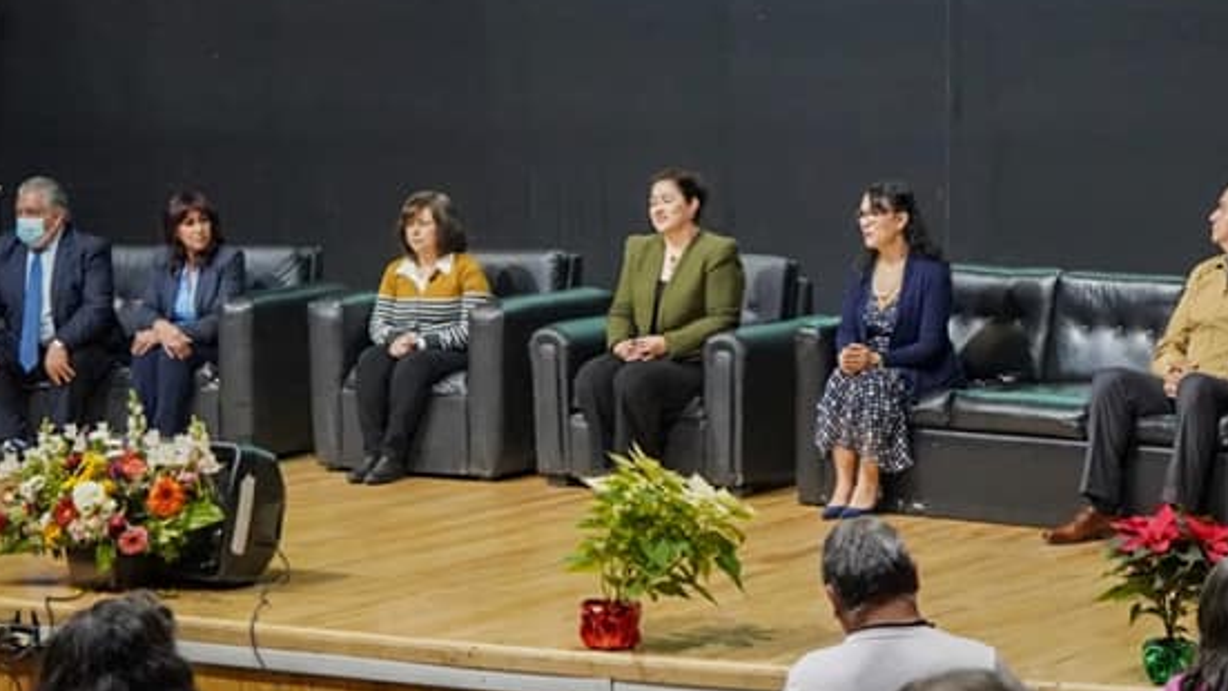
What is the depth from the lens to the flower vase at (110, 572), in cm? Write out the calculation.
Edge pixels: (66, 571), (154, 574)
True size across the view ≈ 22.2 cm
Size in pixels = √((154 - 66)² + (574 - 571)²) = 88 px
Focal length ≈ 2790 px
Distance = focal length × true size / size in pixels = 2790 × 22.2 / 88 = 703.8 cm
